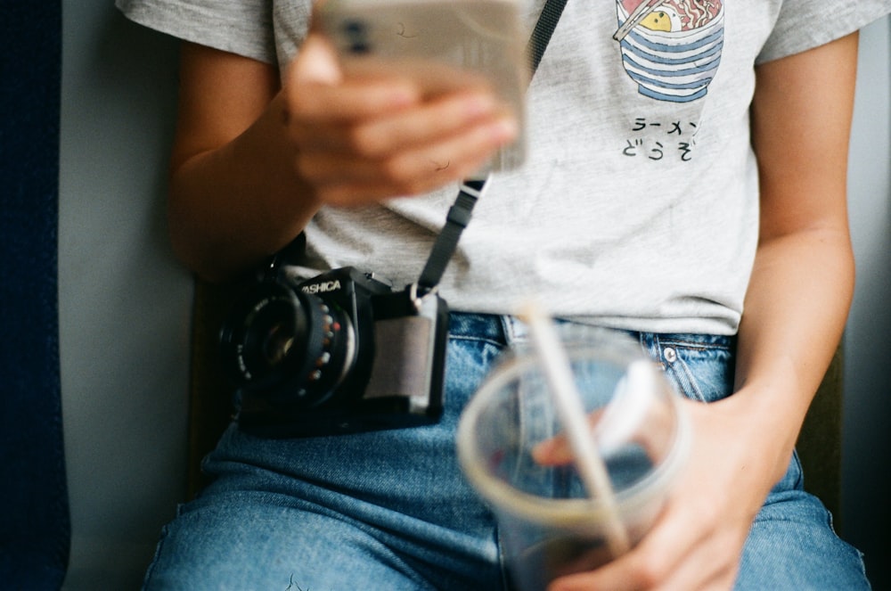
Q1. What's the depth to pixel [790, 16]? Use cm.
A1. 70.8 centimetres

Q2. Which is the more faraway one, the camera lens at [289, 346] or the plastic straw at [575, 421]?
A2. the camera lens

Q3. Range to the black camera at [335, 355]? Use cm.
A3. 58.7 centimetres

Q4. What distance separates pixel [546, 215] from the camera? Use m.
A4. 0.663 metres

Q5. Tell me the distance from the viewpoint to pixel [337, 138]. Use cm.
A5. 49.9 centimetres

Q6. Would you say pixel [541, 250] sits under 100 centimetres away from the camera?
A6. yep

